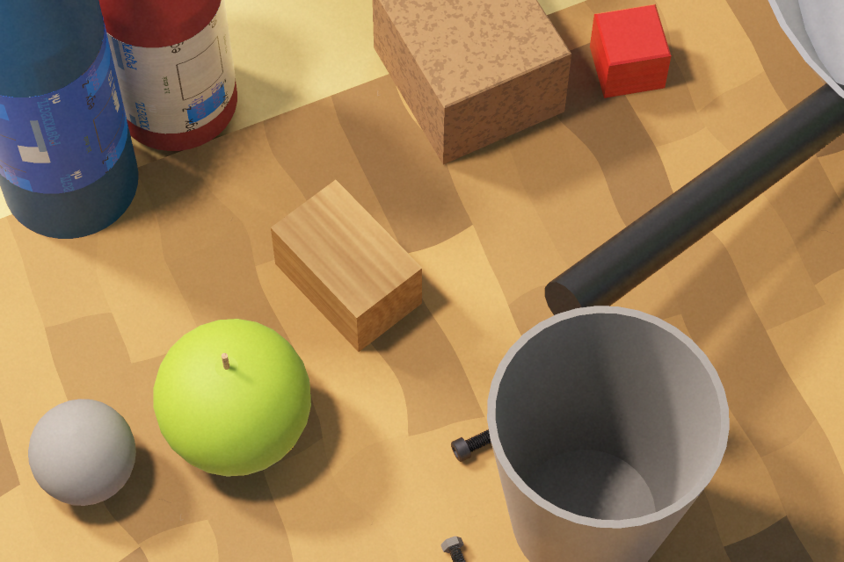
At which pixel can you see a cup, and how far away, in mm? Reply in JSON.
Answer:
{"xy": [604, 434], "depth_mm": 840}

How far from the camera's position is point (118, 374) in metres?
0.871

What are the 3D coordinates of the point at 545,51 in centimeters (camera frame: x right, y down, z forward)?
(5.3, -9.9, 88.8)

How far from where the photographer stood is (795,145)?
866mm

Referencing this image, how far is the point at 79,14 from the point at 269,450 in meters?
0.185

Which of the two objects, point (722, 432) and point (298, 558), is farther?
point (298, 558)

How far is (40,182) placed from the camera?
33.72 inches

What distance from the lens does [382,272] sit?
2.810 feet

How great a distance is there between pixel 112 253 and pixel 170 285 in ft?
0.100

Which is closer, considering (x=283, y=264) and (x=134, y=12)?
(x=134, y=12)

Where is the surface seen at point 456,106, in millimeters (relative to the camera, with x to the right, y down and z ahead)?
(15, -74, 879)

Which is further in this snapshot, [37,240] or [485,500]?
[37,240]

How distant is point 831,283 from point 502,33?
17.8cm

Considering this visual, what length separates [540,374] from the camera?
0.790 m

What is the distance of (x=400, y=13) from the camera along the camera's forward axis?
897 mm

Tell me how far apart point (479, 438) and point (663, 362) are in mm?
103

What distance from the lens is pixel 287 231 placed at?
86.5 centimetres

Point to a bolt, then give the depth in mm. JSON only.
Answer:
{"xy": [469, 445], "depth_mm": 849}

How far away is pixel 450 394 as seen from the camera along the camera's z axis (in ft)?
2.845
